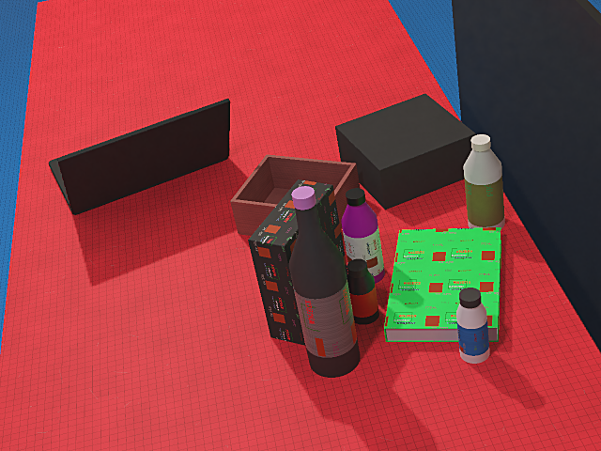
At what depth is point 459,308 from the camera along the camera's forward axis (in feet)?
4.817

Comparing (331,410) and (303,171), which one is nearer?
(331,410)

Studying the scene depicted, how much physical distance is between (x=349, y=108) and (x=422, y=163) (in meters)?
0.368

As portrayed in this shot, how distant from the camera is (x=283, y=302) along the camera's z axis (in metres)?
1.555

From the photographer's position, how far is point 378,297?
1656mm

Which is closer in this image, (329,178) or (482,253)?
(482,253)

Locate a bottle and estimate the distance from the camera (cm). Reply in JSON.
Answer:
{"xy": [484, 185], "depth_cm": 168.5}

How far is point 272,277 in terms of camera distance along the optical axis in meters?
1.533

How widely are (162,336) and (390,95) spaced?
782 mm

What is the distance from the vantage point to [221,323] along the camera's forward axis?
1.665m

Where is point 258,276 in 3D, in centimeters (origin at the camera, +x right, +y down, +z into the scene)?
(-6.1, 7.5, 154.7)

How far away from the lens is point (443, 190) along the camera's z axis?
186.3 cm

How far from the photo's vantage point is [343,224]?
163.5cm

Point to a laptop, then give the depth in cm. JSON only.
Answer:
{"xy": [144, 158], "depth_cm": 192.1}

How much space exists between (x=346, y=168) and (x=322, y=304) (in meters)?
0.461

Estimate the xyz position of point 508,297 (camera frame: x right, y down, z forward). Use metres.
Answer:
(0.317, 0.110, 1.607)

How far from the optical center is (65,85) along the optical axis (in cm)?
244.4

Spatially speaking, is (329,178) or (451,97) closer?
(329,178)

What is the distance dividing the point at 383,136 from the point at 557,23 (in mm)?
574
